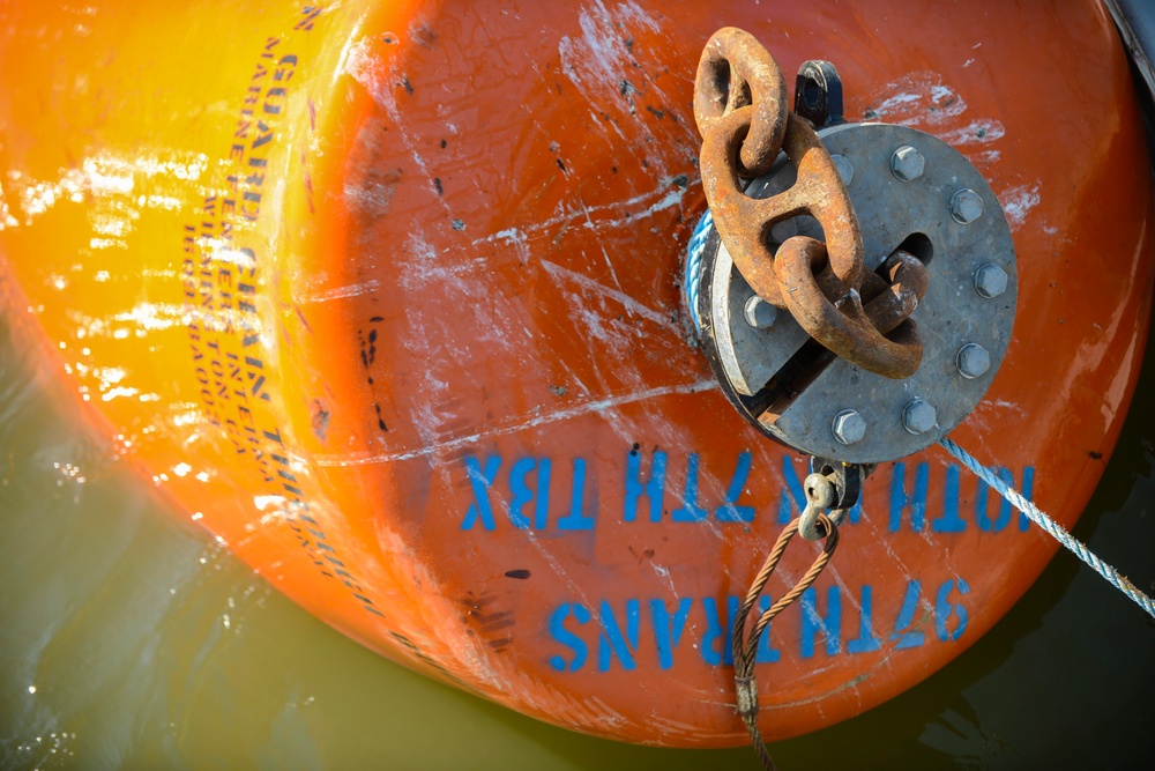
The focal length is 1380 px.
Query: how wide the metal hub is, in cm?
Result: ~39 centimeters
Query: What is the distance between the camera and the metal hub, in cm?
Result: ~162 centimeters
Query: Check whether the width of the rusty chain is under 10 centimeters. True or false?
Result: False
Query: Please tell me the depth of the rusty chain as seen from the camera. Give it in cm.
Result: ~146 centimeters
Query: If I drew a straight line from the rusty chain at pixel (x=816, y=193) to the metal hub at pixel (x=947, y=316), how long would it be, in cm?
Result: ~27 centimeters
